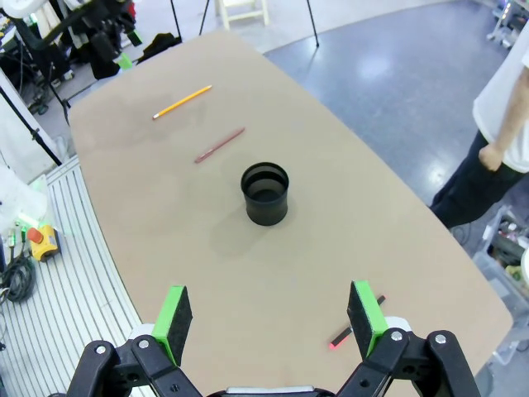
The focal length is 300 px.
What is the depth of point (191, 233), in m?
0.58
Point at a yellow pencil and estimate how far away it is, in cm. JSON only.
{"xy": [201, 91], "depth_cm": 75.9}
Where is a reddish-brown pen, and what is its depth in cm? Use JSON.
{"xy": [237, 132], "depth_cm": 69.1}
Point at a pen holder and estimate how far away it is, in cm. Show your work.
Position in the image: (265, 181)
Edge pixels: (264, 162), (264, 225)
Apparent size = 225 - 162 = 63 px
Actual size ~ 11.8 cm
Distance from the camera = focal length * actual size / apparent size = 300 * 11.8 / 63 = 56.2 cm
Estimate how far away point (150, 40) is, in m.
2.46
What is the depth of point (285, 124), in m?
0.70
